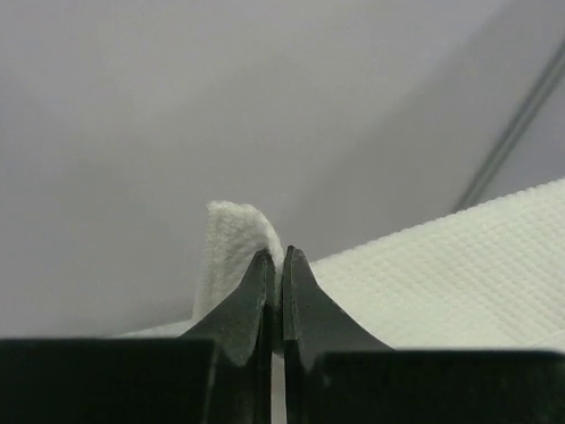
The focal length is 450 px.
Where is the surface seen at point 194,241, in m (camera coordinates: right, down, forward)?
(-0.142, 0.048, 0.727)

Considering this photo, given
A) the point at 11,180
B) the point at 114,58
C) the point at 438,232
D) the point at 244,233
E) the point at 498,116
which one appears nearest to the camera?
the point at 244,233

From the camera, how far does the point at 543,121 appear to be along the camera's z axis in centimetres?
81.6

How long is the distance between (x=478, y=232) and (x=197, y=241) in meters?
0.59

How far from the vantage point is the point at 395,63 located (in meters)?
0.67

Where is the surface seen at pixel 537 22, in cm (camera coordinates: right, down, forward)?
(41.8, -31.2, 71.6)

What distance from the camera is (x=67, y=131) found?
51.2 centimetres

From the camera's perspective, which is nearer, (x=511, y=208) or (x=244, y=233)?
(x=244, y=233)

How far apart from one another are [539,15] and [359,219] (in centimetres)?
46.6

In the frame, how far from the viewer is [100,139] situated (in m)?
0.54

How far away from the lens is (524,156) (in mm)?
859

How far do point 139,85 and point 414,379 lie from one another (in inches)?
21.18

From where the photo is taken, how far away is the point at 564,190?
208 millimetres

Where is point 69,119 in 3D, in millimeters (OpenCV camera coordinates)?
(-242, -105, 504)

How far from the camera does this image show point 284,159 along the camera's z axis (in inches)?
27.48

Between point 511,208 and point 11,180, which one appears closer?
point 511,208

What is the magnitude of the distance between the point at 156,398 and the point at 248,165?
0.65m

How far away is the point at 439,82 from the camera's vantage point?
29.06 inches

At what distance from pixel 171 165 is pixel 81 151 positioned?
117 mm

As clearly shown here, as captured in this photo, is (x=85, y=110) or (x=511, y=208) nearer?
(x=511, y=208)

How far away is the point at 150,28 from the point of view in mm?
479

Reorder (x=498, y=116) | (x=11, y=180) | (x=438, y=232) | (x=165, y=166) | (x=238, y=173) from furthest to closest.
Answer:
(x=498, y=116) > (x=238, y=173) > (x=165, y=166) > (x=11, y=180) > (x=438, y=232)

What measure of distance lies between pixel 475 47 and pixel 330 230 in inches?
16.14
